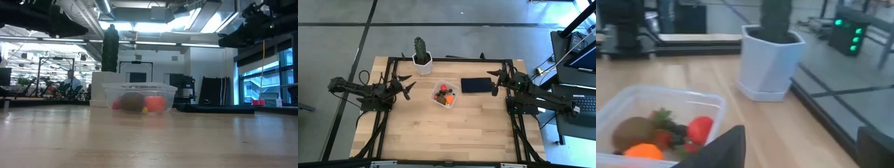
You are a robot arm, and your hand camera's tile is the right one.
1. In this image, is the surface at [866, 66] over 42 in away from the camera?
Yep
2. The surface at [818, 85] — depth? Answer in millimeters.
Roughly 2180 mm
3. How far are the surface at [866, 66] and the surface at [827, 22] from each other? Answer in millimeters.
Roughly 812 mm
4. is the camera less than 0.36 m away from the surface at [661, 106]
Nope
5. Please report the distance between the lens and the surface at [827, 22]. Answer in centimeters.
Roughly 311.7 cm
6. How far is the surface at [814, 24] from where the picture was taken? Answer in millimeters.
Roughly 3252 mm
